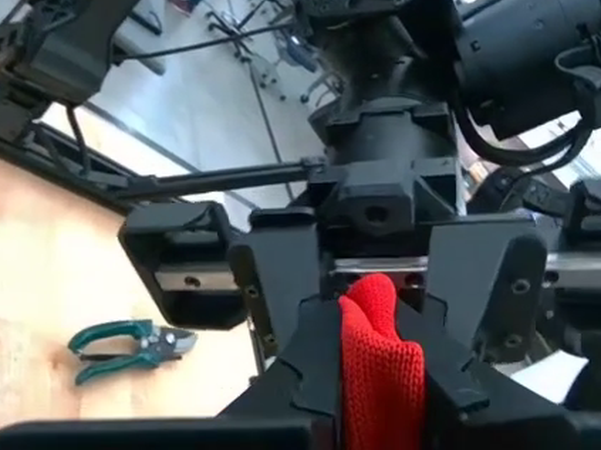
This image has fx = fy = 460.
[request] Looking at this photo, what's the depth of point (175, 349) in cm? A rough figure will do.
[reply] 49 cm.
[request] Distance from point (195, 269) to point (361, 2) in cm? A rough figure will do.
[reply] 13 cm.
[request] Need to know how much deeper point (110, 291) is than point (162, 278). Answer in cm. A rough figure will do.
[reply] 32 cm.
